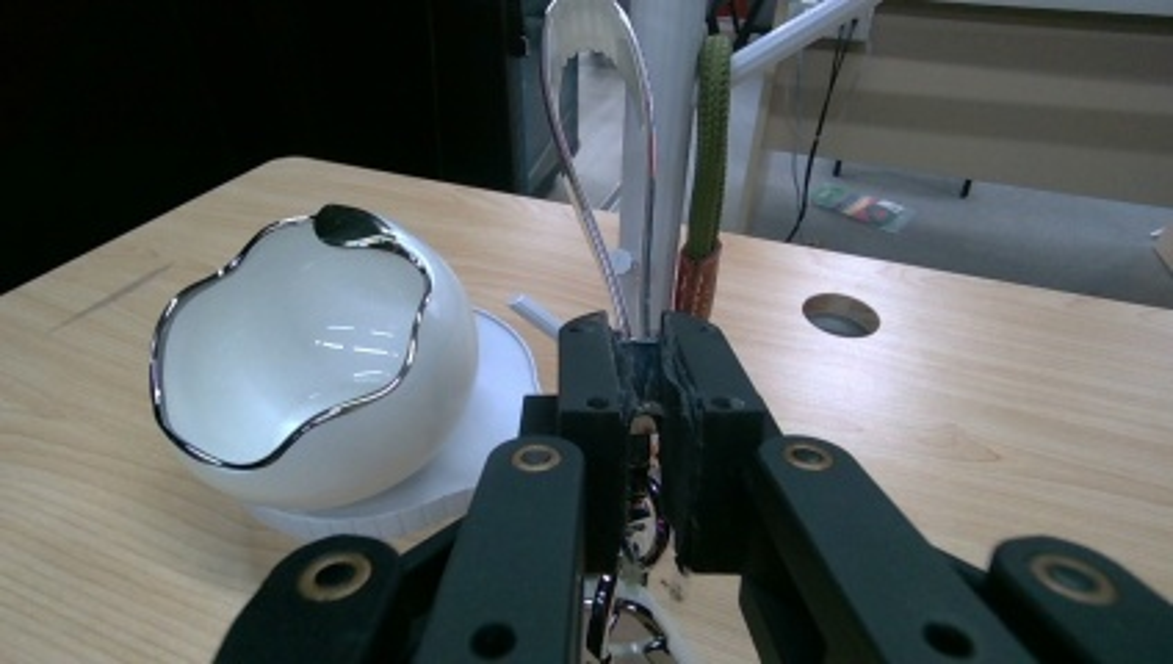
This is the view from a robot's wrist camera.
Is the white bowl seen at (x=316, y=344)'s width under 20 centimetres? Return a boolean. True
